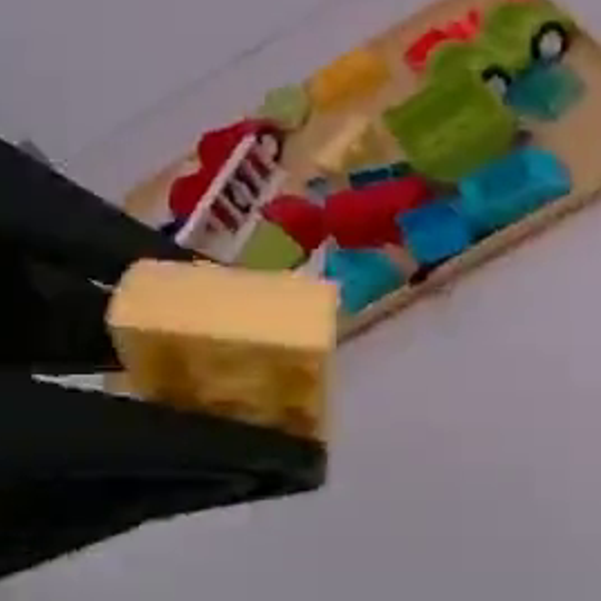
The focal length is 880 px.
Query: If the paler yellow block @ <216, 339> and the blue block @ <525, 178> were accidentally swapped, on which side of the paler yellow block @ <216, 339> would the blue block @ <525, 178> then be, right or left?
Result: Left.
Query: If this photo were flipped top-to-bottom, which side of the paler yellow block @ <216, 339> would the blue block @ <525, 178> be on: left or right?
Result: Right.
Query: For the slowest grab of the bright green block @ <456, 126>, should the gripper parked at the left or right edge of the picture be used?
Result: Left.
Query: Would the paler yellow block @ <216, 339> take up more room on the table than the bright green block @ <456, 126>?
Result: No.
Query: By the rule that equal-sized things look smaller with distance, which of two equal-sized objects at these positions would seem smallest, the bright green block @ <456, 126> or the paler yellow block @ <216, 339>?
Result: The bright green block.
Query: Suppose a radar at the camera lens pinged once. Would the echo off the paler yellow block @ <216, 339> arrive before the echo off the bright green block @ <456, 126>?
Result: Yes.
